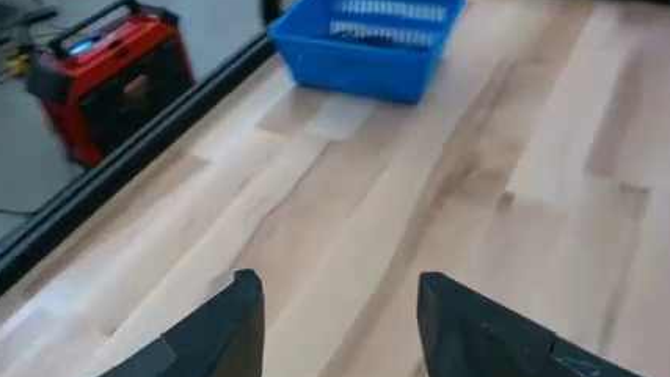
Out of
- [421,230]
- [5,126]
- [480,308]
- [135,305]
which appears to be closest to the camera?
[480,308]

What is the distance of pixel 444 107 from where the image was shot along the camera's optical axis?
456 mm

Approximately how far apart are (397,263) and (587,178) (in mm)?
159

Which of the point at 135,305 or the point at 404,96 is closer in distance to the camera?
the point at 135,305

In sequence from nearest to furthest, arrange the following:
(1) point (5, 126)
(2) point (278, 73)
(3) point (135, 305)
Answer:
(3) point (135, 305) → (2) point (278, 73) → (1) point (5, 126)

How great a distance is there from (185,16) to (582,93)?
2.377 m

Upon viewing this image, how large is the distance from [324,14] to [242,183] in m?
0.227

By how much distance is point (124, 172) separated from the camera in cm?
41.1

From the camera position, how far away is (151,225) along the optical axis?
14.95 inches

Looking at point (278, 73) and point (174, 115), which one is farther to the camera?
point (278, 73)

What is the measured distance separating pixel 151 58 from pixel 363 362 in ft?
5.202

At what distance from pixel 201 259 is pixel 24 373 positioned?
0.131m

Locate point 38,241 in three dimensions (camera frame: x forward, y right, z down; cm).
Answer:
(35.6, -21.9, 3.9)

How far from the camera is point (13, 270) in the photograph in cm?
34.5

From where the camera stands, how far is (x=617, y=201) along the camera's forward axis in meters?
0.366

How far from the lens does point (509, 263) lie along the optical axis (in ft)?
1.100

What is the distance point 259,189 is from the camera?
400 millimetres

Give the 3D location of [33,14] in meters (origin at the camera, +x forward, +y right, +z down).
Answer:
(2.678, -1.654, -0.952)

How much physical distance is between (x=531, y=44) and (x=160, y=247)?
0.396 metres

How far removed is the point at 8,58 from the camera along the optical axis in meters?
2.359

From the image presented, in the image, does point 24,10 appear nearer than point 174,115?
No

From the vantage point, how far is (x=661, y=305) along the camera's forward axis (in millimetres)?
307

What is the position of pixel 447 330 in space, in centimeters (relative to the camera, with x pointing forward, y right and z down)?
(8.9, 1.9, 2.5)
